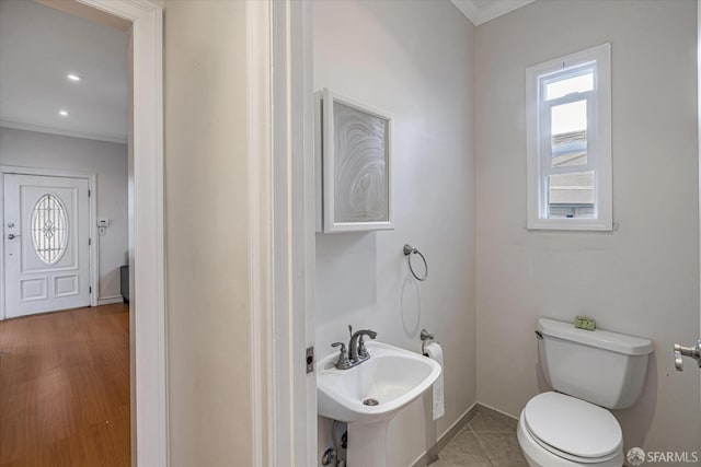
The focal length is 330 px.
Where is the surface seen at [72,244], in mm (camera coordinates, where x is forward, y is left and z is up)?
(5000, 4147, -164)

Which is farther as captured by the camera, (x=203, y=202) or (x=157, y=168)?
(x=157, y=168)

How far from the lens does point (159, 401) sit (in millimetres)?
1242

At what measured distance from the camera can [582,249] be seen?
6.43 ft

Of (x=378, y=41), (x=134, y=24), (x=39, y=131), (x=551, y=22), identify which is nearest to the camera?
(x=134, y=24)

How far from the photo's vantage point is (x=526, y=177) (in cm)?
214

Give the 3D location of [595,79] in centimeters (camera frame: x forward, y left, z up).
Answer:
(192, -141, 89)

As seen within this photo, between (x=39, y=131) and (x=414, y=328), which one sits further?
(x=39, y=131)

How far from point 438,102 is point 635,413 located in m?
2.04

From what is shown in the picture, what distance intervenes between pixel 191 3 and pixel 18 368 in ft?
12.7

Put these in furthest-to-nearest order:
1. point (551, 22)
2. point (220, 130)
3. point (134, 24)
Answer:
point (551, 22)
point (134, 24)
point (220, 130)

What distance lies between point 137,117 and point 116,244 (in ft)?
17.1

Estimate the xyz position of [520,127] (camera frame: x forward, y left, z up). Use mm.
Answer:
(2158, -1098, 685)

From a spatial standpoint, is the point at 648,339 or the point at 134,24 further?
the point at 648,339

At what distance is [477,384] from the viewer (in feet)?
7.86

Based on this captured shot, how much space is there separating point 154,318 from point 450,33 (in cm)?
225

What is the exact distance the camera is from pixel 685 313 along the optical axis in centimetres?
166

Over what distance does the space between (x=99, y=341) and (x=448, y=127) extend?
434cm

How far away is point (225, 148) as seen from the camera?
35.7 inches

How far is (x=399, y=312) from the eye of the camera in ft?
5.69

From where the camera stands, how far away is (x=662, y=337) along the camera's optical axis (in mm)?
1712

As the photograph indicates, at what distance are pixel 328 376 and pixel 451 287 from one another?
45.8 inches

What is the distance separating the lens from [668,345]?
1.70 metres
